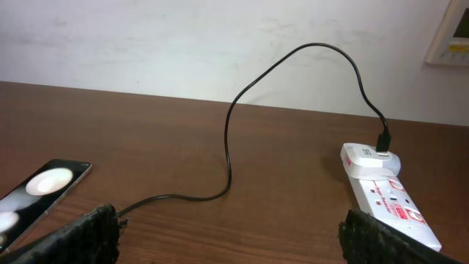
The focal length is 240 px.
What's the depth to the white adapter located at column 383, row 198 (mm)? It's roughly 309 mm from the lens.
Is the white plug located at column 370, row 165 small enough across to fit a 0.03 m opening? No
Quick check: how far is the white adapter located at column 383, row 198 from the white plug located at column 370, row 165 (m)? Estimated: 0.046 m.
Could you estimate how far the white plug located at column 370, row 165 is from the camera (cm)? Depth: 33.0 cm.
